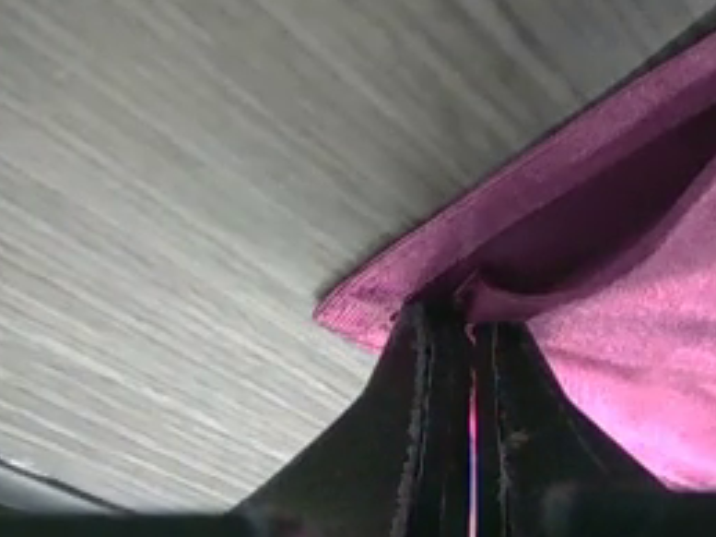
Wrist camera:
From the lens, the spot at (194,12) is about 11 centimetres away.
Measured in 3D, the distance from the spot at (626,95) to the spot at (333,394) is 8 centimetres.
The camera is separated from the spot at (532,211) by 13 centimetres.
